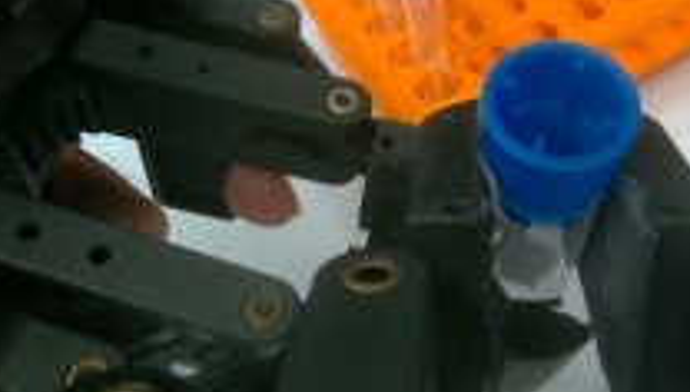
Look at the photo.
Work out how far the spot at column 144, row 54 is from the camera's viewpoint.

129 millimeters.

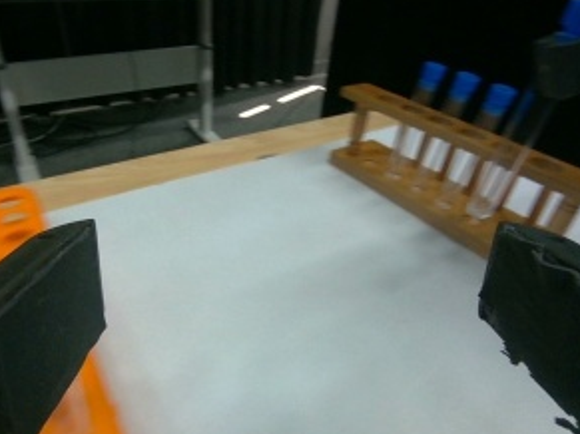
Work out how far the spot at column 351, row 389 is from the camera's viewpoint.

254 millimeters.

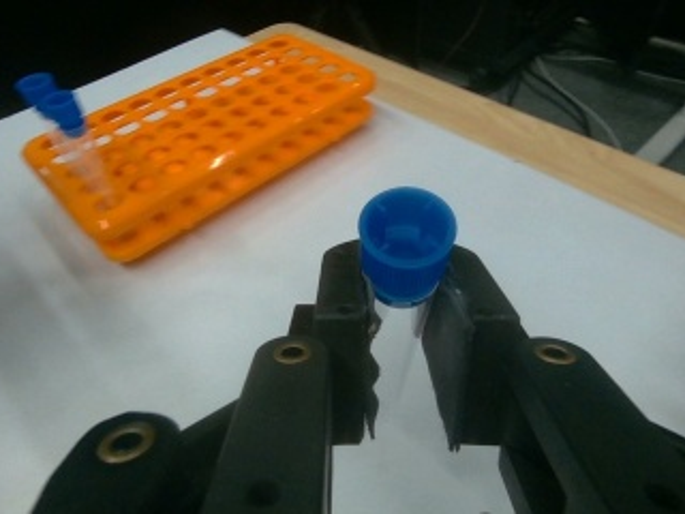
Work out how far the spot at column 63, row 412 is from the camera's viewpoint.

246 millimeters.

